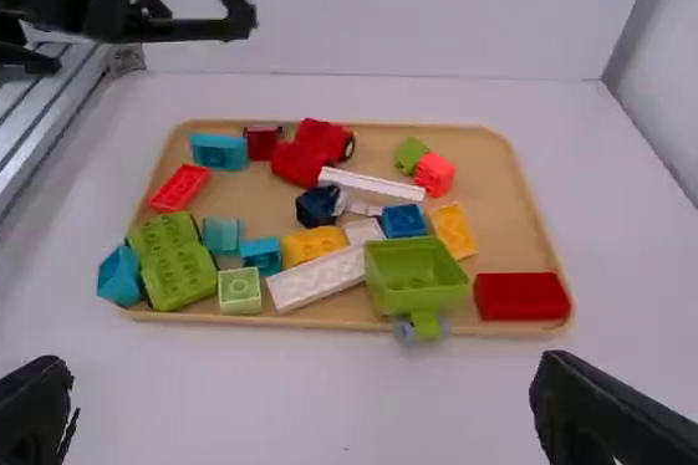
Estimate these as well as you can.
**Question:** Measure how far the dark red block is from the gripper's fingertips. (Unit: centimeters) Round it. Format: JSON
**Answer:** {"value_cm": 33}

